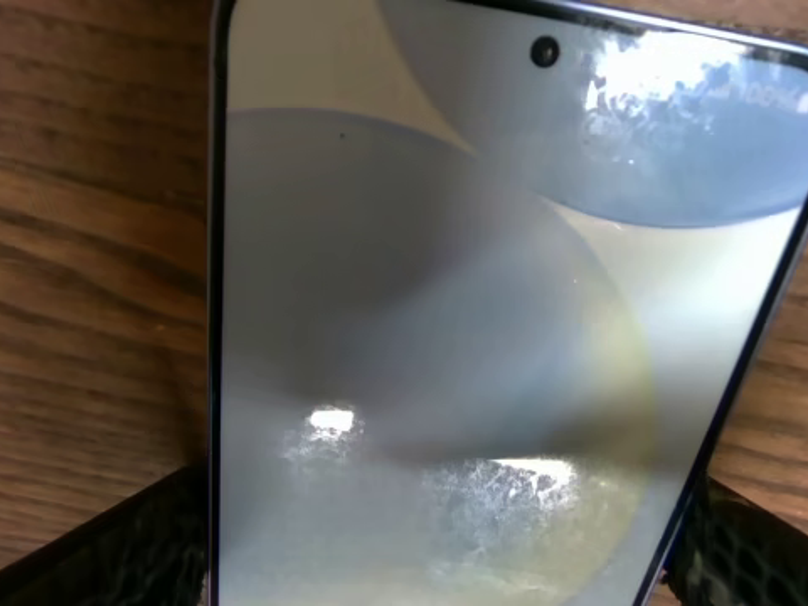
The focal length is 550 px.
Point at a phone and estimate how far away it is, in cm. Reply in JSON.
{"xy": [522, 177], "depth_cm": 6.7}
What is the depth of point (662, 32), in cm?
6.1
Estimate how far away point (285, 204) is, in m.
0.069
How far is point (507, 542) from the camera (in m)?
0.089
